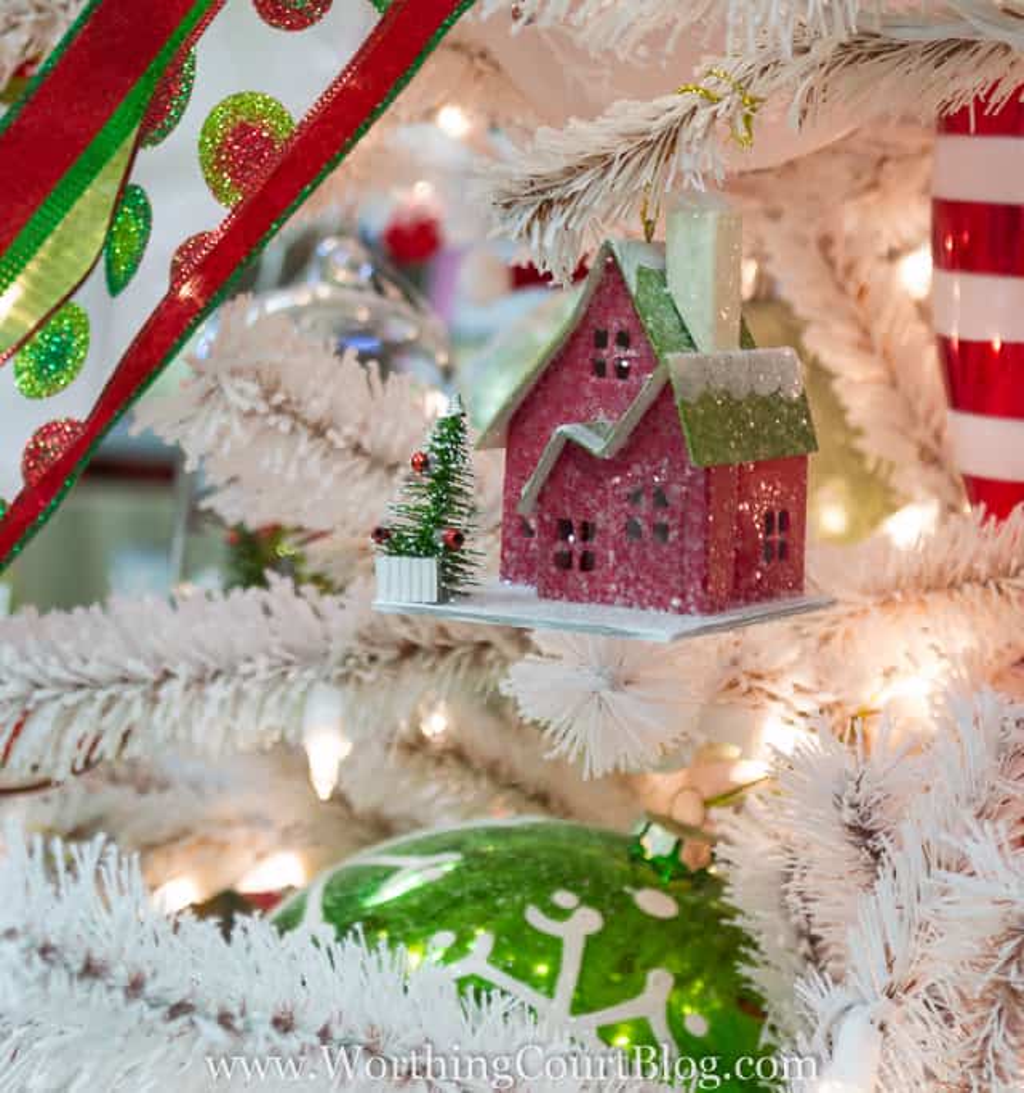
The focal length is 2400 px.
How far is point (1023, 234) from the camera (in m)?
0.565
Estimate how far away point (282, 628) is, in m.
0.591
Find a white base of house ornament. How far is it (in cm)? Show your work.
Position in the image: (591, 613)
Edges: (376, 607), (828, 604)
Size in the image = sqrt((828 - 376)^2 + (607 - 604)^2) = 452 px
Real size ≈ 8.9 cm
Depth = focal length * real size / size in the image = 2400 * 8.9 / 452 = 47.3 cm
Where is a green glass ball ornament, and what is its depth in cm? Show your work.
Position in the image: (556, 930)
Edges: (320, 877), (757, 1002)
Size in the image = sqrt((757 - 320)^2 + (1002 - 877)^2) = 455 px
Real size ≈ 10.1 cm
Depth = focal length * real size / size in the image = 2400 * 10.1 / 455 = 53.3 cm
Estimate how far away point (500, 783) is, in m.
0.687
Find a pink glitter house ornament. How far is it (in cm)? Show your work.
Position in the image: (660, 439)
Edges: (637, 605), (692, 199)
Size in the image = sqrt((692 - 637)^2 + (605 - 199)^2) = 410 px
Real size ≈ 8.3 cm
Depth = focal length * real size / size in the image = 2400 * 8.3 / 410 = 48.6 cm
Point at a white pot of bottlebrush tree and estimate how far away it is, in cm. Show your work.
Position in the image: (408, 580)
Edges: (378, 575), (440, 584)
Size in the image = sqrt((440 - 378)^2 + (584 - 575)^2) = 63 px
Real size ≈ 1.3 cm
Depth = focal length * real size / size in the image = 2400 * 1.3 / 63 = 49.5 cm
